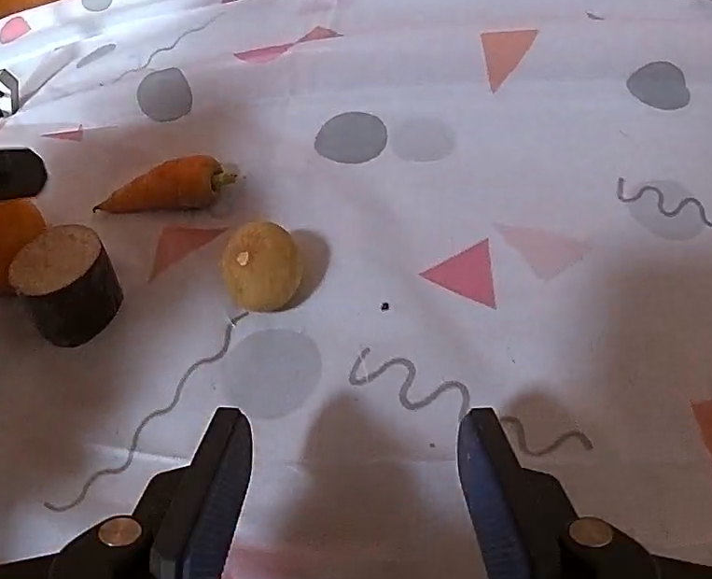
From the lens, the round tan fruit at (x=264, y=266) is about 173 mm away.
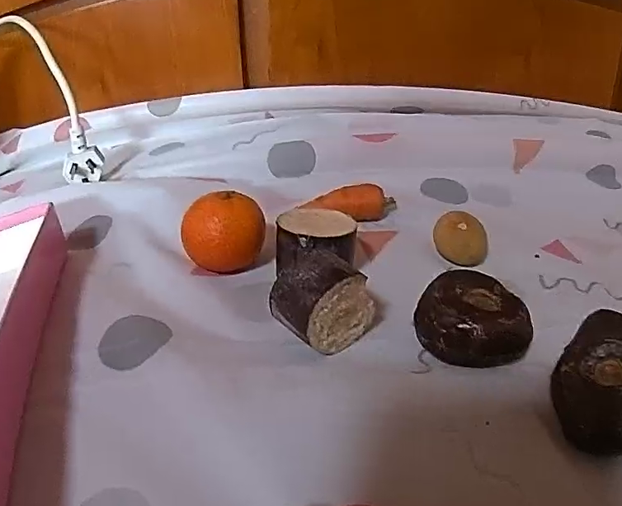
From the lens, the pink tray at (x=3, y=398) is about 143 mm away.
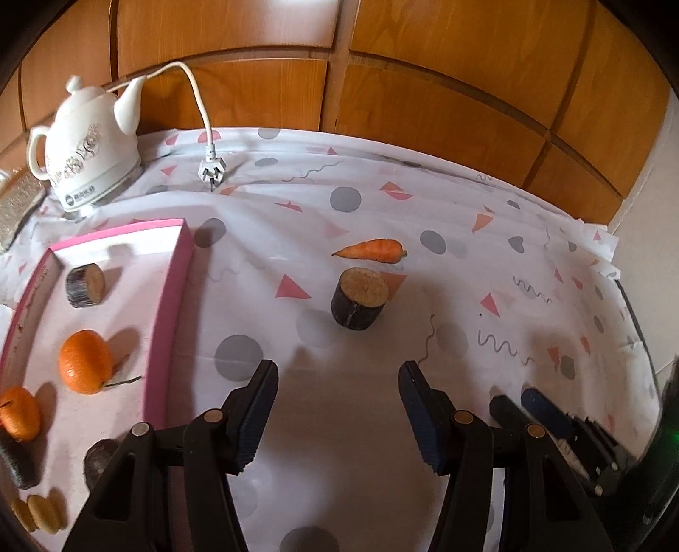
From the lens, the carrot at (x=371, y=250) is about 214 mm away.
